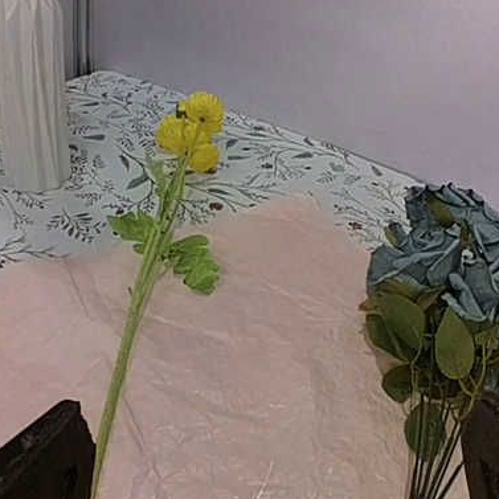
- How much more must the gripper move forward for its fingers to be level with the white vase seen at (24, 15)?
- 32.4 centimetres from the fingertips.
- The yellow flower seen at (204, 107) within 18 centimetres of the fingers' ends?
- No.
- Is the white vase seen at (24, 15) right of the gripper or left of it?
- The white vase seen at (24, 15)? left.
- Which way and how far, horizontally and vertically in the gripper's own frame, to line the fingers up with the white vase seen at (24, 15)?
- Move the gripper 22.7 centimetres to the left and 9.1 centimetres up.
